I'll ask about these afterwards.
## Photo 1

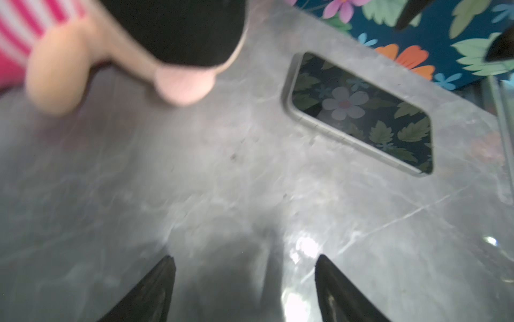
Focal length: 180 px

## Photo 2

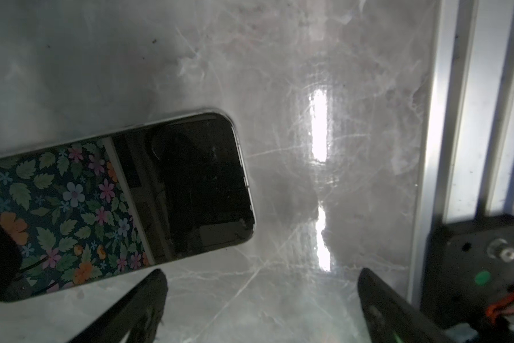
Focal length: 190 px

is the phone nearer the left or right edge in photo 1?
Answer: Right
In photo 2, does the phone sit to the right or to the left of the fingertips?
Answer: Left
